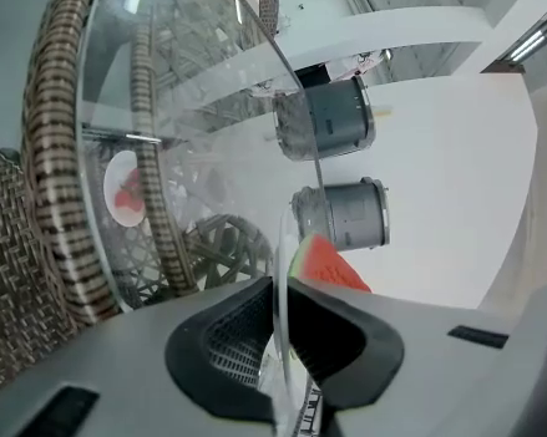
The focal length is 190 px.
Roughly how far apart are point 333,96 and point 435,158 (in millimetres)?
1378

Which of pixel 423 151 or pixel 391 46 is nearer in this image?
pixel 391 46

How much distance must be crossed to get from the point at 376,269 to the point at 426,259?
1.949 feet

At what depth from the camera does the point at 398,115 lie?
1574 millimetres

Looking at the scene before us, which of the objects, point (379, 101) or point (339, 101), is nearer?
point (339, 101)

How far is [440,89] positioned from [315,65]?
1.501 m

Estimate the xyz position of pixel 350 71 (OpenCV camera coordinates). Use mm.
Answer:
(698, -1285, 1279)

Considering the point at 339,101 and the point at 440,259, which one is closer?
the point at 339,101

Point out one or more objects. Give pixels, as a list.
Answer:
- watermelon [330, 267]

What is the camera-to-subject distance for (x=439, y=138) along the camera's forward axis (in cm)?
147.6

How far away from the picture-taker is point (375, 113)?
126.9 cm

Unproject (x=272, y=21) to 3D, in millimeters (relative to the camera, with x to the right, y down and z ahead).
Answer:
(-7, -727, 469)

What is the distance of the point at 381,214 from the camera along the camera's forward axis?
123.6 centimetres

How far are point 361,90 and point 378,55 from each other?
61.0 cm

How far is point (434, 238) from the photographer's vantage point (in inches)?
67.80

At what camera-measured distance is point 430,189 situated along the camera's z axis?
163.1 cm

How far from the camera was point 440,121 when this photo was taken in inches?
56.03

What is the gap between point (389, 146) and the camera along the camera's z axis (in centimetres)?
168.7
